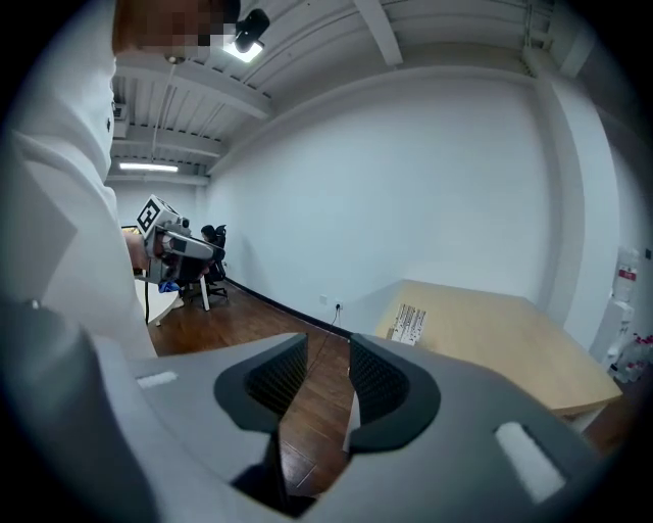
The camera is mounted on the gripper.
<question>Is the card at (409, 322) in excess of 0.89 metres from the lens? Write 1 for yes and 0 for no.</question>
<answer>0</answer>
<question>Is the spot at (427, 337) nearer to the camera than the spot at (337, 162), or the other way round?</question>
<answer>It's the spot at (427, 337).</answer>
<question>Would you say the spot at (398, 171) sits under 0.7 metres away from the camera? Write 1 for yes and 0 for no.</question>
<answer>0</answer>
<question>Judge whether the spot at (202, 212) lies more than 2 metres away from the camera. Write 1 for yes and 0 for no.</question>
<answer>1</answer>
